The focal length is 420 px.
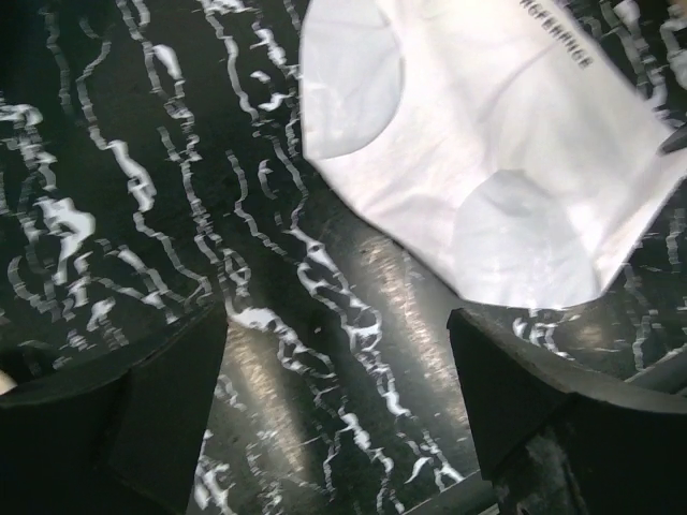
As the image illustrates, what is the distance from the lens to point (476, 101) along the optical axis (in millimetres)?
308

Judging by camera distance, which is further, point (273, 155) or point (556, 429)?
point (273, 155)

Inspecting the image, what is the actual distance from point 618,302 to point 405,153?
0.654 ft

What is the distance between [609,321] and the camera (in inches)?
12.44

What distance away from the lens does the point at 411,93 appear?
0.303 meters

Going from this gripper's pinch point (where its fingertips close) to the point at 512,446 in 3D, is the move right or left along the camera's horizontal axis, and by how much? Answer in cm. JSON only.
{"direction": "right", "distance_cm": 4.1}

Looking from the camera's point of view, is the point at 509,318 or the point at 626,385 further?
the point at 509,318

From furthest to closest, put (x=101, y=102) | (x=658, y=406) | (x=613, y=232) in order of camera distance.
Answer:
1. (x=613, y=232)
2. (x=101, y=102)
3. (x=658, y=406)

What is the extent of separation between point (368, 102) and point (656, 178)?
230mm

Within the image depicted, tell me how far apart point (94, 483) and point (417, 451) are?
267 millimetres

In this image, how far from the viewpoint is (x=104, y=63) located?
28.3 centimetres

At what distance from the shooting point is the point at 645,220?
1.034 feet

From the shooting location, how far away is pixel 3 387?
0.244 meters

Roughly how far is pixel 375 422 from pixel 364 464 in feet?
0.100

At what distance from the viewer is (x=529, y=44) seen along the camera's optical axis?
1.028ft

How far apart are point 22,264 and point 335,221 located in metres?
0.212

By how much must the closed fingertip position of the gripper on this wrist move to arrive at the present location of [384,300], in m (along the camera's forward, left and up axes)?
(0.150, -0.030, -0.009)

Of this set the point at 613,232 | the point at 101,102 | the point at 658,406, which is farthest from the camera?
the point at 613,232

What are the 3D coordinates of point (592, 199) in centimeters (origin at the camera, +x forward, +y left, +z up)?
(31.6, -18.8, 4.8)

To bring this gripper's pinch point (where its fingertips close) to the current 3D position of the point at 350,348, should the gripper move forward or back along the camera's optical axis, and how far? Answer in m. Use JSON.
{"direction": "forward", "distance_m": 0.147}

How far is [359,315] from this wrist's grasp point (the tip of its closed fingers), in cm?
15.0

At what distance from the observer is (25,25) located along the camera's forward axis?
0.279 m

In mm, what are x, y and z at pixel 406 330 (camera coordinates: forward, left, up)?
(300, -44, -50)

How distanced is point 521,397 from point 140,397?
82 millimetres

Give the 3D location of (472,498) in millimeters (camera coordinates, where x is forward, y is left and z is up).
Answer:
(303, -93, -173)

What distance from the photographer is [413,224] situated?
29.4cm
